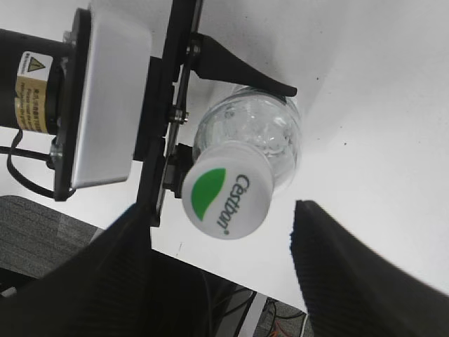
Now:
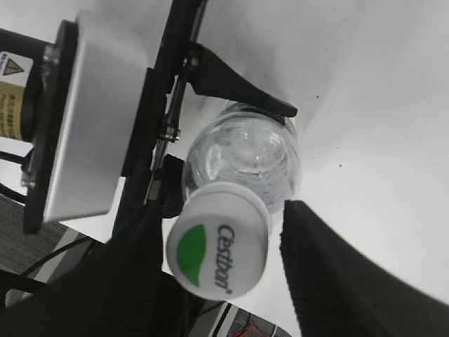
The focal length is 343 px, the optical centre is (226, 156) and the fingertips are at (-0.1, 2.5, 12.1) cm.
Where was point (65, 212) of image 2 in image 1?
[91, 177]
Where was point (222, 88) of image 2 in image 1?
[224, 71]
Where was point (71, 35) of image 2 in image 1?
[85, 21]
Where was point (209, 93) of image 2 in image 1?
[212, 77]
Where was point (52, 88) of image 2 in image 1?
[71, 69]
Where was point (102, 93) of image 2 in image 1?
[115, 67]
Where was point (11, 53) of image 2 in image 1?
[33, 52]
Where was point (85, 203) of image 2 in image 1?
[107, 170]
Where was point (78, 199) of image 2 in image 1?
[101, 165]
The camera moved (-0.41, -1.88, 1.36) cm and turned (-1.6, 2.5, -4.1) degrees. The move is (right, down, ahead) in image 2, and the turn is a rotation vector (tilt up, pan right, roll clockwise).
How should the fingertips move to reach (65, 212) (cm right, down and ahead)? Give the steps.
Match in image 1: (91, 177)
Lens distortion: small
With the camera's turn undone = (91, 177) rotated by (1.6, -2.5, 4.1) degrees = (73, 157)
Disparity in y = 157 - 212 = -55 px
Pixels from centre = 157 - 156 = 1 px
Depth = (focal length * move down - pixels from centre * move ahead) / disparity = (343 * (-1.88) - 1 * 1.36) / (-55) = (-644.84 - 1.36) / (-55) = -646.2 / (-55) = 11.7 cm
Right of the camera = (x - centre x) * depth / focal length = (65 - 226) * 11.7 / 343 = -5.5 cm
Down from the camera = (y - centre y) * depth / focal length = (212 - 156) * 11.7 / 343 = 1.9 cm
Offset = (right, down, depth) - fingertips = (-5.5, 1.9, 11.7) - (-0.1, 2.5, 12.1) = (-5.4, -0.6, -0.4) cm
If I closed now, would that point be between the fingertips? no
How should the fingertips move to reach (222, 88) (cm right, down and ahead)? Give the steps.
Match in image 1: (224, 71)
Lens distortion: small
With the camera's turn undone = (224, 71) rotated by (1.6, -2.5, 4.1) degrees = (215, 60)
Disparity in y = 60 - 88 = -28 px
Pixels from centre = 60 - 156 = -96 px
Depth = (focal length * move down - pixels from centre * move ahead) / disparity = (343 * (-1.88) - (-96) * 1.36) / (-28) = (-644.84 - (-130.56)) / (-28) = -514.28 / (-28) = 18.4 cm
Right of the camera = (x - centre x) * depth / focal length = (222 - 226) * 18.4 / 343 = -0.2 cm
Down from the camera = (y - centre y) * depth / focal length = (88 - 156) * 18.4 / 343 = -3.6 cm
Offset = (right, down, depth) - fingertips = (-0.2, -3.6, 18.4) - (-0.1, 2.5, 12.1) = (-0.1, -6.1, 6.3) cm
If I closed now, would that point be between the fingertips? no
